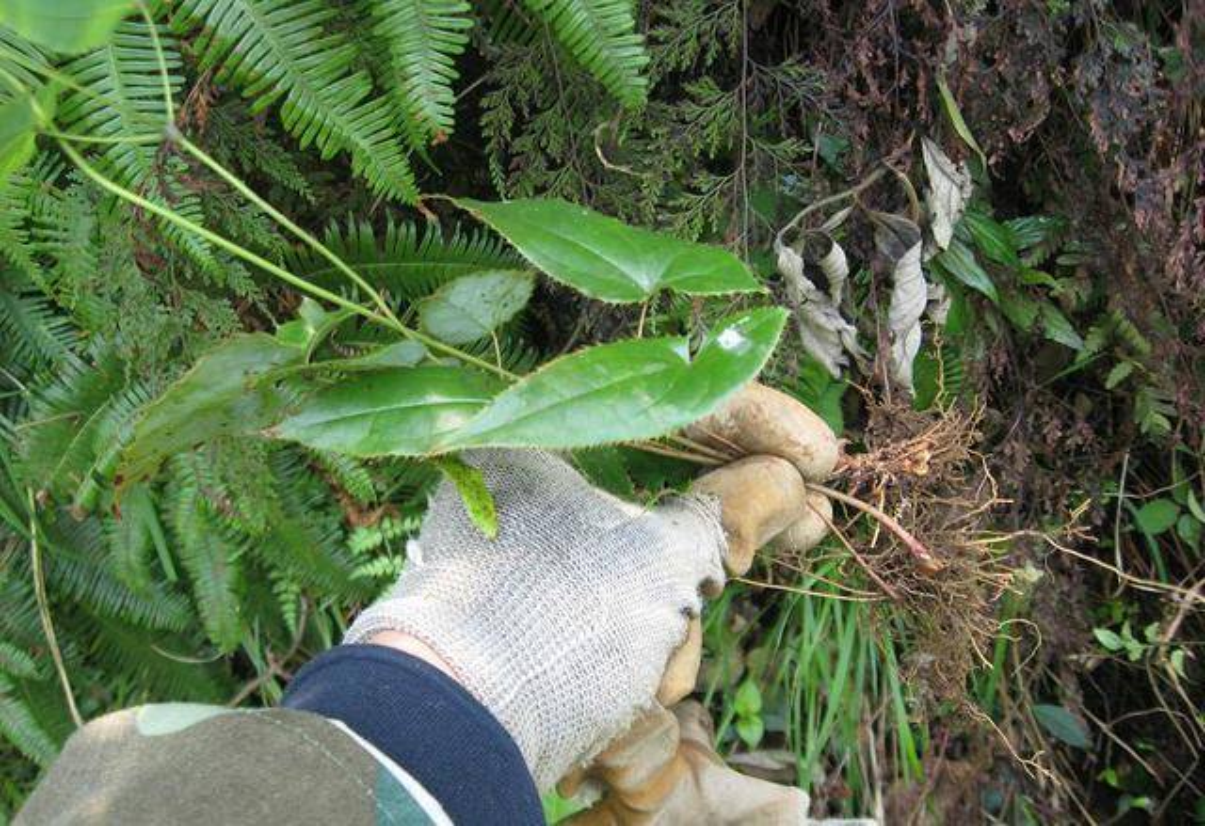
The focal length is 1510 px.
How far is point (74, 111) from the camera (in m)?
0.479
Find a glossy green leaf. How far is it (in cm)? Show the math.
Position in the image: (626, 388)
Opposite edges: (445, 444), (776, 339)
Apparent size = √((776 - 445)² + (444 - 339)²) = 347 px
True size ≈ 8.5 cm
Depth = focal length · true size / apparent size = 1510 · 8.5 / 347 = 37.0 cm
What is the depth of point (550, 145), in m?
0.546
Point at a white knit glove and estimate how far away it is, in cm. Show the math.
Position in the image: (552, 601)
Opposite edges: (356, 619), (722, 582)
Apparent size = √((722 - 356)² + (619 - 582)²) = 368 px
True size ≈ 11.0 cm
Depth = focal length · true size / apparent size = 1510 · 11.0 / 368 = 45.1 cm
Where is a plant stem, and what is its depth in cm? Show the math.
Position in the image: (273, 268)
Opposite edges: (59, 147), (514, 377)
Apparent size = √((514 - 59)² + (377 - 147)²) = 510 px
True size ≈ 13.7 cm
Depth = focal length · true size / apparent size = 1510 · 13.7 / 510 = 40.6 cm
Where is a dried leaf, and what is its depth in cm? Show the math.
Position in the image: (902, 290)
Opposite edges: (897, 215), (910, 390)
Apparent size = √((910 - 897)² + (390 - 215)²) = 175 px
True size ≈ 6.5 cm
Depth = focal length · true size / apparent size = 1510 · 6.5 / 175 = 56.1 cm
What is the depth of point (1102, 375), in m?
0.656
